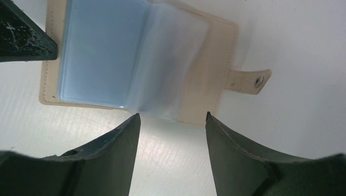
What distance is the light blue credit cards at pixel (98, 53) from the robot's fingertips? Answer in a sentence.
=> The light blue credit cards at pixel (98, 53) are 82 mm away.
Please estimate how far the card holder at pixel (214, 61) lies ahead of the gripper tips along its pointing axis. Answer in a sentence.
=> The card holder at pixel (214, 61) is 55 mm ahead.
teleop check: sideways distance from claw to the card holder at pixel (214, 61)? Tell me briefly.
=> Probably 41 mm to the right.
